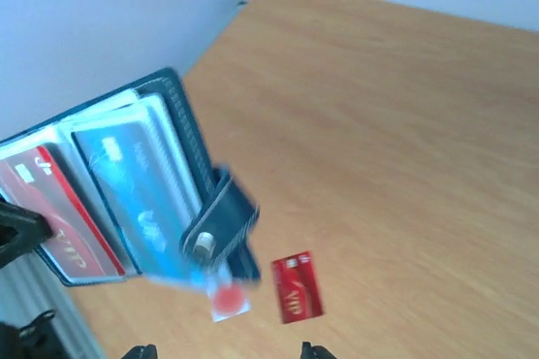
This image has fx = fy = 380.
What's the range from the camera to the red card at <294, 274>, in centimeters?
49.1 cm
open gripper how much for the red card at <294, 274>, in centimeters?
4.9 cm
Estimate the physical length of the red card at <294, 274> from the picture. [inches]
3.3 in
